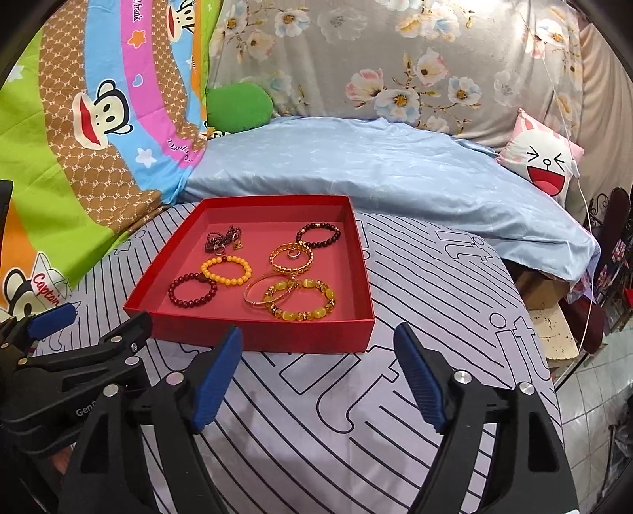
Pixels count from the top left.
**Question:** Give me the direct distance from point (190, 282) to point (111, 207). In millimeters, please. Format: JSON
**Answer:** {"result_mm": 320}

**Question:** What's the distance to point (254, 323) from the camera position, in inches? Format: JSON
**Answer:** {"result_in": 7.2}

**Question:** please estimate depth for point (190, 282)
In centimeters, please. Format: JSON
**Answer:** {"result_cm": 28.3}

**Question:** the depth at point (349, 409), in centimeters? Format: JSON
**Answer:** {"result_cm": 17.4}

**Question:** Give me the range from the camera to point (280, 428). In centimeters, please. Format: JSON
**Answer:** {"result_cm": 16.2}

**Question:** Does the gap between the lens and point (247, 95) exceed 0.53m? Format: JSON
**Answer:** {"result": true}

